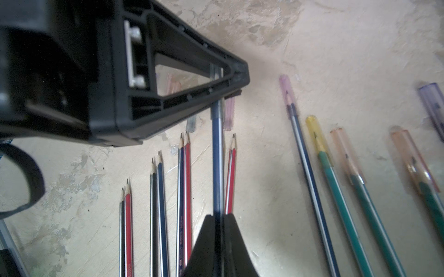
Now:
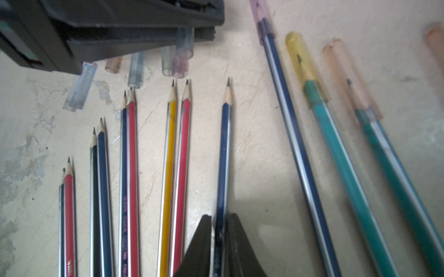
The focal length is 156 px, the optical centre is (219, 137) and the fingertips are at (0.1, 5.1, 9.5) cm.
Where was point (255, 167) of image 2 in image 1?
[283, 203]
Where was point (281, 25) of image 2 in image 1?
[302, 107]
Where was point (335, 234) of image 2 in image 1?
[338, 253]
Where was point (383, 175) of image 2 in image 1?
[366, 218]
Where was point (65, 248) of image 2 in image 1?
[126, 254]
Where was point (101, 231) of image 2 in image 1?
[159, 242]
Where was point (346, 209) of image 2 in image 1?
[344, 237]
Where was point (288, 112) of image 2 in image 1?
[307, 169]
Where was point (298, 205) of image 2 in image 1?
[313, 232]
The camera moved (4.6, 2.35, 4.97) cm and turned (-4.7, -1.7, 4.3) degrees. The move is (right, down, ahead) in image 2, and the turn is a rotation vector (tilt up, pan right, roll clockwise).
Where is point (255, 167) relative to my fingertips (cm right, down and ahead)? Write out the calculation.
Match in image 1: (283, 203)
Lens distortion: small
Corrected for the turn = (283, 203) rotated by (4.7, 1.7, -4.3) degrees = (291, 184)
Shift in x = 291 - 255 = 36 px
Pixels from centre = 291 - 219 = 72 px
Depth = (focal length · move right - pixels from centre · move ahead) / shift = (156 · 4.6 - 72 · 4.97) / 36 = (717.6 - 357.84) / 36 = 359.76 / 36 = 10.0 cm
Right of the camera = (x - centre x) · depth / focal length = (255 - 219) · 10.0 / 156 = 2.3 cm
Down from the camera = (y - centre y) · depth / focal length = (167 - 137) · 10.0 / 156 = 1.9 cm
From the fingertips = (right, down, depth) - fingertips = (2.3, 1.9, 10.0) - (0.1, 5.1, 9.5) = (2.2, -3.2, 0.5) cm
If I closed now, would that point be between the fingertips? no
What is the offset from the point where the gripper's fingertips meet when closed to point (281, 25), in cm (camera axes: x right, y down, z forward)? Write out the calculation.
Match in image 1: (302, 107)
Lens distortion: small
Corrected for the turn = (302, 107) rotated by (4.7, 1.7, -4.3) degrees = (307, 86)
Shift in y = 86 - 25 = 61 px
Pixels from centre = 86 - 137 = -51 px
Depth = (focal length · move down - pixels from centre · move ahead) / shift = (156 · 2.35 - (-51) · 4.97) / 61 = (366.6 - (-253.47)) / 61 = 620.07 / 61 = 10.2 cm
Right of the camera ≈ 4.1 cm
Down from the camera ≈ -6.9 cm
From the fingertips = (right, down, depth) - fingertips = (4.1, -6.9, 10.2) - (0.1, 5.1, 9.5) = (4.0, -12.0, 0.7) cm
If I closed now, would that point be between the fingertips? no
